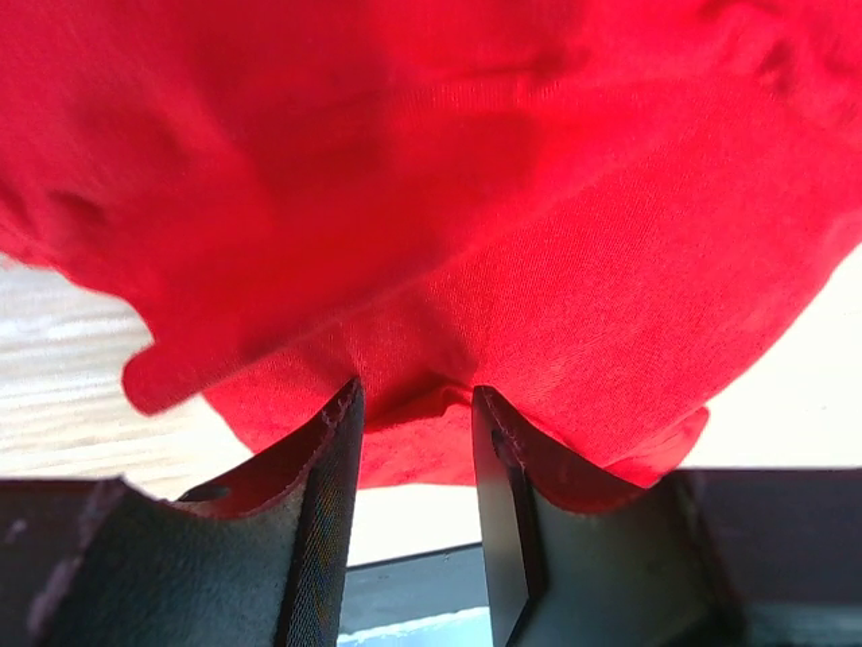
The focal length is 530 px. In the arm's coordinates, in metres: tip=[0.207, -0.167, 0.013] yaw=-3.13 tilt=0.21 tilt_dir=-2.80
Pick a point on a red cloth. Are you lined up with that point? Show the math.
Red cloth: pixel (570, 205)
Where the gripper would land: (420, 391)
Gap right in the image ≈ 0.034 m
Gap up in the image ≈ 0.056 m
Image right, in the arm's axes = (cos(yaw), sin(yaw)) = (cos(-3.13), sin(-3.13)) = (-1.000, -0.012)
Image up, in the arm's axes = (-sin(yaw), cos(yaw)) = (0.012, -1.000)
Move = gap right × image right + gap up × image up = 0.034 × (-1.000, -0.012) + 0.056 × (0.012, -1.000) = (-0.033, -0.056) m
Target = tip + move = (0.207, -0.167) + (-0.033, -0.056) = (0.174, -0.223) m
Distance to move = √((-0.033)² + (-0.056)²) = 0.065 m
Lined up (within 0.02 m)? 0.065 ≥ 0.02, so no
